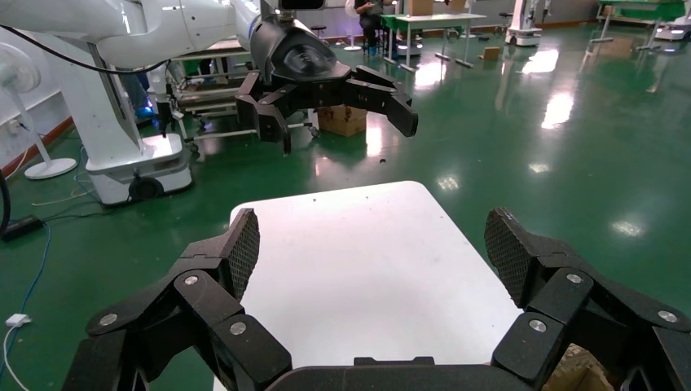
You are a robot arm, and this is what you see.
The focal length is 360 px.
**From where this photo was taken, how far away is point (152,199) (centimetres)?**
About 241.0 centimetres

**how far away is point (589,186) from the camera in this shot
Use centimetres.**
About 225.7 centimetres

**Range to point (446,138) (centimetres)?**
About 294.3 centimetres

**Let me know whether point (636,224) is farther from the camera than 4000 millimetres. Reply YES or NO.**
NO

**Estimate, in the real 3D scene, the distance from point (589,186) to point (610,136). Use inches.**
About 35.5 inches

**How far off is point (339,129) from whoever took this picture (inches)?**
About 127.9 inches

